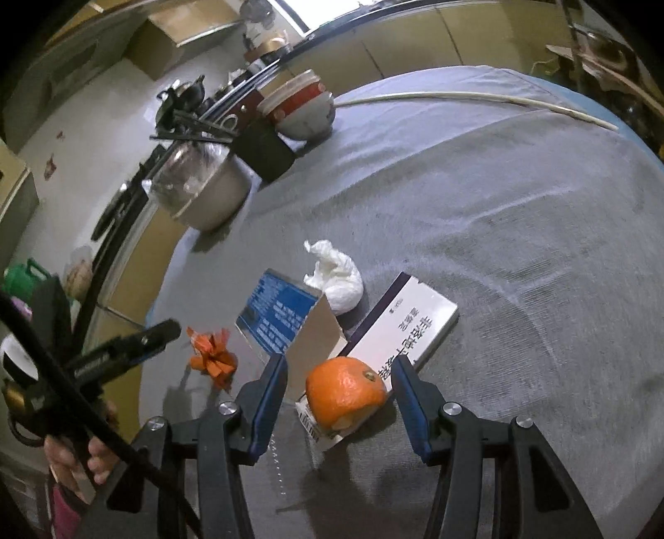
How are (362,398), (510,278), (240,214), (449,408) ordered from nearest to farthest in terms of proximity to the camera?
(449,408) → (362,398) → (510,278) → (240,214)

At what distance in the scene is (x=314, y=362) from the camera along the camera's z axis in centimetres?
15.3

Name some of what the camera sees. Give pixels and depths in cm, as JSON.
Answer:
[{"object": "white box", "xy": [408, 327], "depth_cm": 14.7}, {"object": "blue box", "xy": [282, 309], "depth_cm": 17.3}, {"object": "orange peel", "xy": [344, 391], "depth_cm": 11.7}, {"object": "crumpled white tissue", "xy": [335, 280], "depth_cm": 17.3}]

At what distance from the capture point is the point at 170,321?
0.624 ft

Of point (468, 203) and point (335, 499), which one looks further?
point (468, 203)

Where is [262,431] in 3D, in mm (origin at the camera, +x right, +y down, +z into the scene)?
(-25, 47, 75)

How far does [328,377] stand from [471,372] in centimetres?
8.3

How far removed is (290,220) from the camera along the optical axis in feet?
0.969

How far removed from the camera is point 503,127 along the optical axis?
7.35 inches

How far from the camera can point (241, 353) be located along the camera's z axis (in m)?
0.238

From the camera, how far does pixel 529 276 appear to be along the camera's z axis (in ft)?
0.425

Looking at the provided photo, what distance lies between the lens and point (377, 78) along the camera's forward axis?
949 mm

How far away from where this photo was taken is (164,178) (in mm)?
317

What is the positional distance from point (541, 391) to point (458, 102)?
1.130 feet

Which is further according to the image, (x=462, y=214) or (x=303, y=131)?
(x=303, y=131)

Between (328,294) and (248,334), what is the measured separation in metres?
0.071

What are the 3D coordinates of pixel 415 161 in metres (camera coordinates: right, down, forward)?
(0.081, -0.135, 0.229)

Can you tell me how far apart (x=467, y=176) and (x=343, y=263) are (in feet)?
0.456
